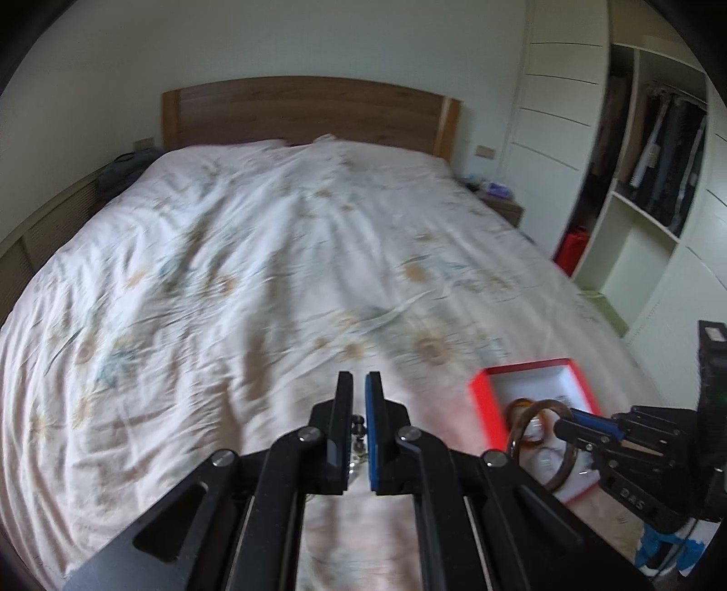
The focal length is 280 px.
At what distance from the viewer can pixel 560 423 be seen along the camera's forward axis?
6.14 inches

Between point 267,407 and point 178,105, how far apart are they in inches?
71.51

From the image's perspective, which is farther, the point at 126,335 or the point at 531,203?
the point at 531,203

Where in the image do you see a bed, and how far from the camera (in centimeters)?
(255, 273), 44.3 centimeters

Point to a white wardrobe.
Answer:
(654,191)

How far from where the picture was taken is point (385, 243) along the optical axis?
0.613 metres

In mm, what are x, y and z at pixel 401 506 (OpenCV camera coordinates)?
(41, 200, 224)

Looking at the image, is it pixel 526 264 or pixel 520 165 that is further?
pixel 520 165

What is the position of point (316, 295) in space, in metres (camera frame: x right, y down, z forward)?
(-0.070, -0.018, 0.450)

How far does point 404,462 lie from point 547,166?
194.7 centimetres

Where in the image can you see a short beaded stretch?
(359, 437)

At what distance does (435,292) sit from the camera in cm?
49.6

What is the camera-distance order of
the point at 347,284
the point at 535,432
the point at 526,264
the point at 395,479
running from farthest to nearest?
1. the point at 526,264
2. the point at 347,284
3. the point at 535,432
4. the point at 395,479

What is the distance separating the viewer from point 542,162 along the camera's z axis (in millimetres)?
1348

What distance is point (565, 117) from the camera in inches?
41.13

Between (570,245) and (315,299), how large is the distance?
163.5 cm

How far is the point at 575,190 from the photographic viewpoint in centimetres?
113.6

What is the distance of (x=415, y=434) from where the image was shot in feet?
0.251

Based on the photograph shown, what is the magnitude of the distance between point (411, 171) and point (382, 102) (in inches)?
23.93

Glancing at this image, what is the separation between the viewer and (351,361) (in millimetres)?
353
